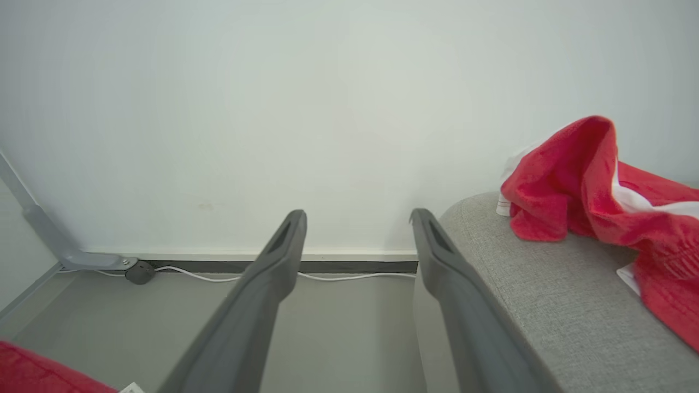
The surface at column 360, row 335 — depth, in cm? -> 47.5 cm or so.
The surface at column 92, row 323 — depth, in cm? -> 51.0 cm or so.
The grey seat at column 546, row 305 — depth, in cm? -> 18.9 cm or so.
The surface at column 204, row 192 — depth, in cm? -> 51.3 cm or so.
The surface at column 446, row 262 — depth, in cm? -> 8.5 cm or so.
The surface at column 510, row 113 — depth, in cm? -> 41.0 cm or so.
